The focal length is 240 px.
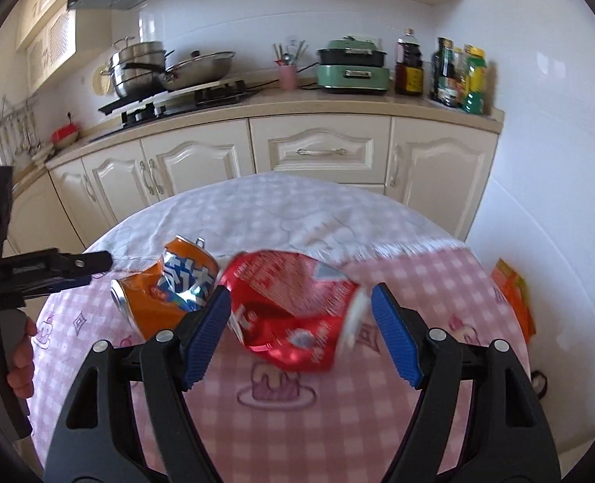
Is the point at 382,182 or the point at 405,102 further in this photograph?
the point at 382,182

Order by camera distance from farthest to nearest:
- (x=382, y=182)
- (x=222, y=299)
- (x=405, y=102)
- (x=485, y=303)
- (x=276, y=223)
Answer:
(x=382, y=182)
(x=405, y=102)
(x=276, y=223)
(x=485, y=303)
(x=222, y=299)

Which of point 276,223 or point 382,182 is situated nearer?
point 276,223

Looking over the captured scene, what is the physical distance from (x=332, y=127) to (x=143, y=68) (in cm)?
65.9

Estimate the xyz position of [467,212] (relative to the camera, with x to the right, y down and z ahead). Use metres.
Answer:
(0.647, -0.098, 0.753)

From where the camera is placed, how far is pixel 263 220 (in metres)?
0.301

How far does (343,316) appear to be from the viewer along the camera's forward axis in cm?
14.0

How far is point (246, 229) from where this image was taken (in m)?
0.289

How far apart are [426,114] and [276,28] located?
820 mm

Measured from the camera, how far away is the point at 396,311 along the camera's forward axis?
3.58 inches

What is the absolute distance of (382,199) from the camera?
0.319 metres

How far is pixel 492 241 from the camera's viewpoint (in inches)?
25.66

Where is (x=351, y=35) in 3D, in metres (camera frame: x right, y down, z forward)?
(0.250, -0.947, 0.790)

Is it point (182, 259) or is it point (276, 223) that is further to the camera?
point (276, 223)

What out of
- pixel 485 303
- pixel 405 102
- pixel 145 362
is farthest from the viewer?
pixel 405 102

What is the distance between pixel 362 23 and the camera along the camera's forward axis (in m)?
0.742

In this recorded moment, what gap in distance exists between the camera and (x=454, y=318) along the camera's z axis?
6.83 inches

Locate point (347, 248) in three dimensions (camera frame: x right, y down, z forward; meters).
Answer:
(0.052, 0.008, 0.249)

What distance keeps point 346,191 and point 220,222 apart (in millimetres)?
183

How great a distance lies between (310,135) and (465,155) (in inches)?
20.30

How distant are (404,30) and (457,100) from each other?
0.570 metres

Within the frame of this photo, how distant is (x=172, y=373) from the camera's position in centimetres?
6.1

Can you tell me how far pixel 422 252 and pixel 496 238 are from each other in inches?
26.76
